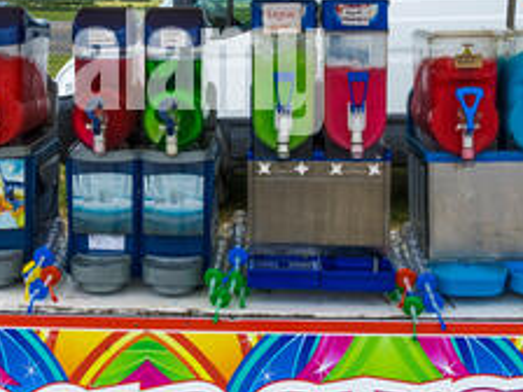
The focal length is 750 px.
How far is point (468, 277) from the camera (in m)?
2.418
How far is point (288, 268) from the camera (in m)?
2.426
